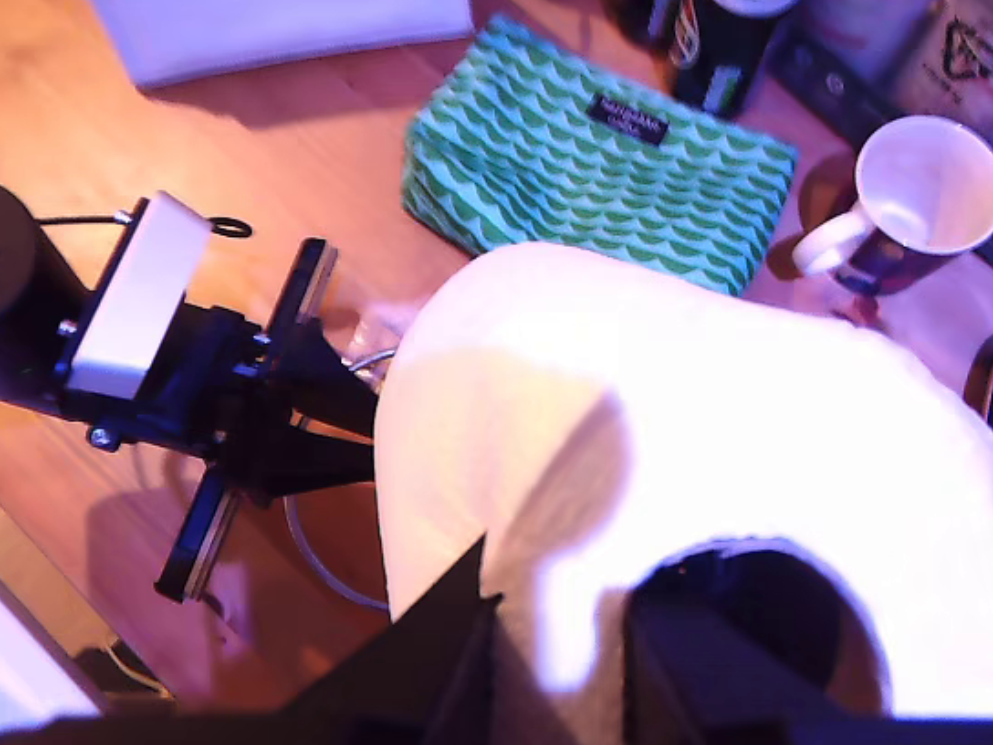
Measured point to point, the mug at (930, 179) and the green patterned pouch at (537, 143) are 0.231 m apart.
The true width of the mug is 0.066 m.
